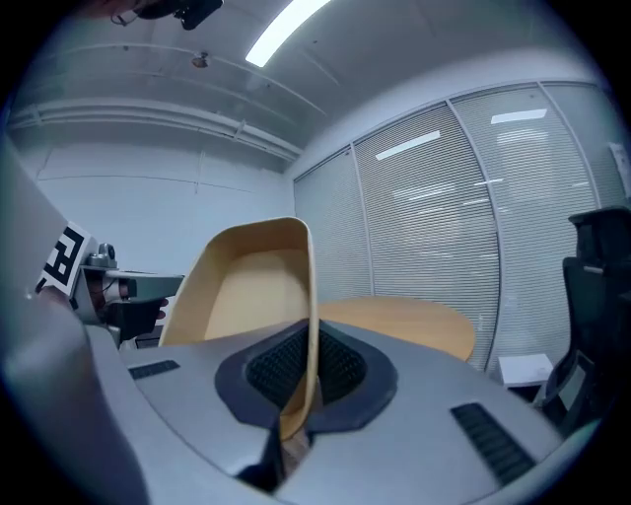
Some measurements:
The point at [295, 148] — depth (cm)? Format: JSON
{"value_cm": 203.2}
Find the depth of the point at [399, 200]. In cm, please. Format: JSON
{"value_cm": 118.7}
Find the distance between the point at [400, 167] and the camera. In cm, please. Format: JSON
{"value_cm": 115.3}
The point at [405, 213] further away than the point at [212, 172]? Format: JSON
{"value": false}
Depth check: is the point at [420, 191] in front of the point at [345, 182] from the camera's point of view? Format: JSON
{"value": true}
Between the point at [345, 182] and the point at [405, 213], how far is it (cm)? Format: JSON
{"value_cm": 77.3}
What is the true 3D distance from the point at [295, 148] to the point at [399, 200] (cm)? Format: JSON
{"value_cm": 176.7}
